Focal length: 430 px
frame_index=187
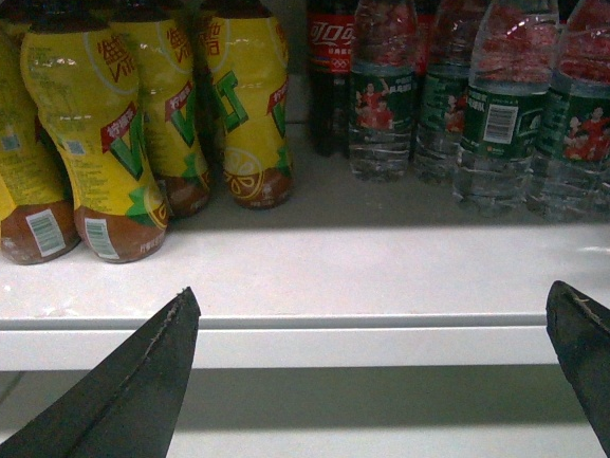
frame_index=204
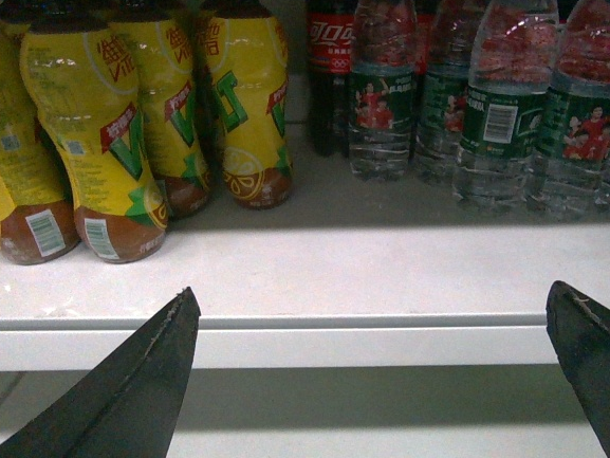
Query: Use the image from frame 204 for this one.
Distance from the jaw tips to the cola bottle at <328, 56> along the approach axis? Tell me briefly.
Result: About 15.7 inches.
